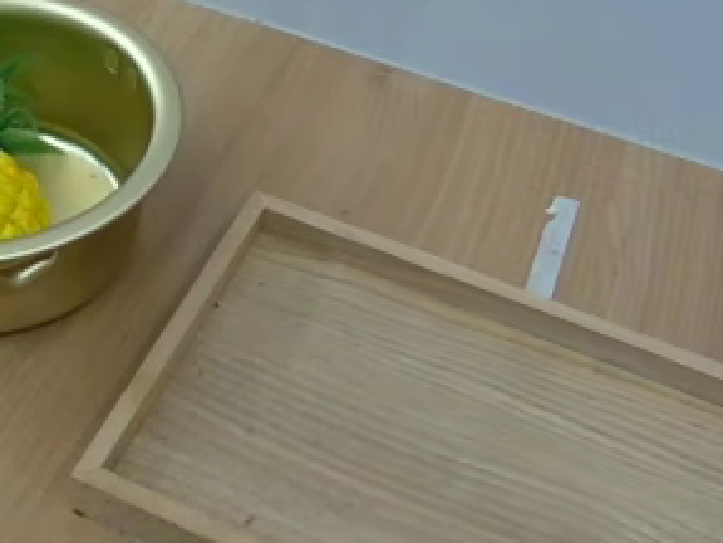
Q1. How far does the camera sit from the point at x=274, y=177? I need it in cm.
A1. It's roughly 46.6 cm from the lens.

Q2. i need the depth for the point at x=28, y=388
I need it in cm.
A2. Estimated at 36.5 cm.

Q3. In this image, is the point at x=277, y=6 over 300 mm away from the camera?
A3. yes

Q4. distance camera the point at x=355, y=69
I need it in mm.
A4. Maybe 532 mm.

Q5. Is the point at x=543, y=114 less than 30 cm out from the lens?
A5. no

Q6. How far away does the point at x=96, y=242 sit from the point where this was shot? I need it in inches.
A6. It's 14.1 in away.

